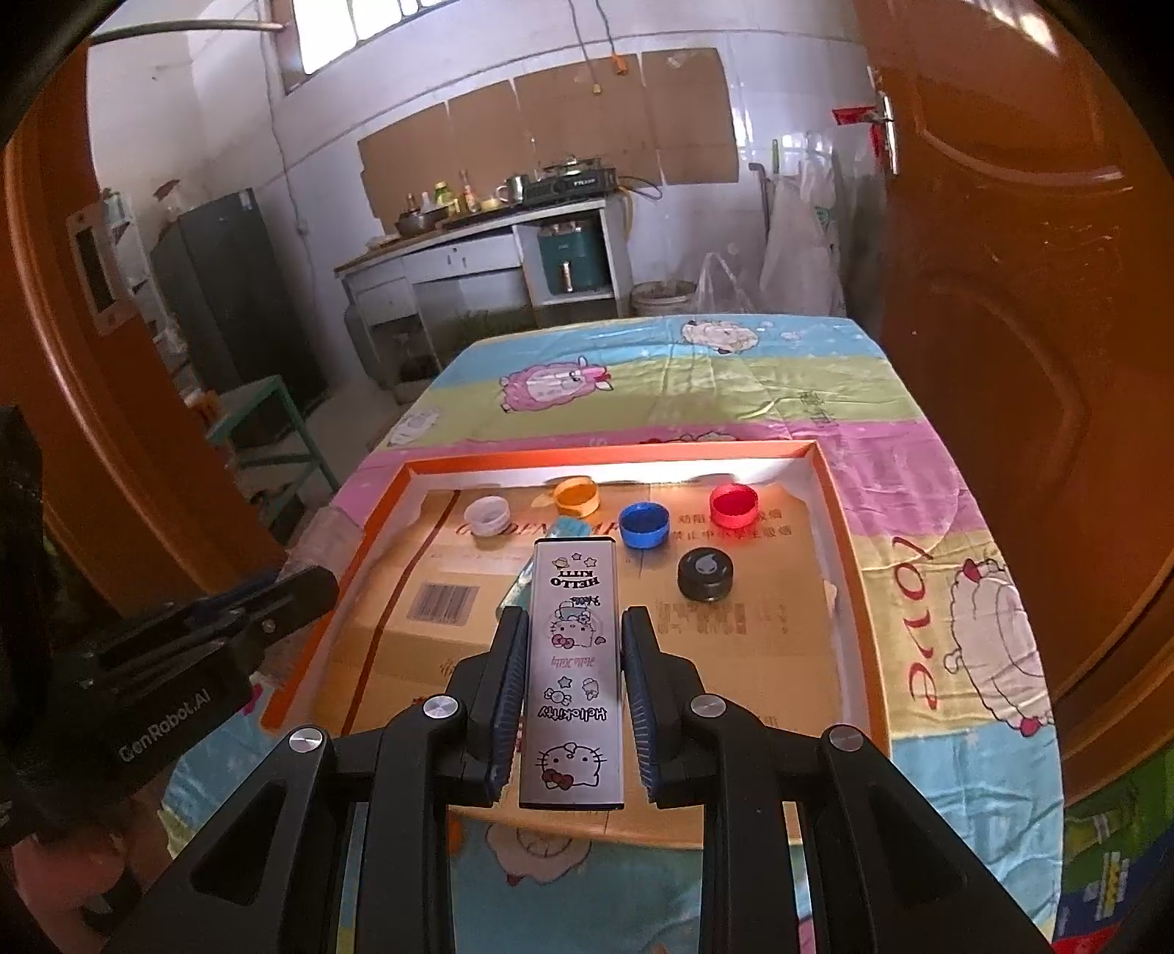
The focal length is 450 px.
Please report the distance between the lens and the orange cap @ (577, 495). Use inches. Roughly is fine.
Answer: 12 in.
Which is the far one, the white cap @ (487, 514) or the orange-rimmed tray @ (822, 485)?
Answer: The white cap.
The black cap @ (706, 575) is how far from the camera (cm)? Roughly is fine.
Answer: 22 cm.
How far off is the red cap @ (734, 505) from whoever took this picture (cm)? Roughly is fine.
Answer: 27 cm.
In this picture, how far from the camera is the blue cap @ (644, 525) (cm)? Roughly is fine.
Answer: 26 cm.
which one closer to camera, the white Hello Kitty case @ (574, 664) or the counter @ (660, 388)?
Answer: The white Hello Kitty case.
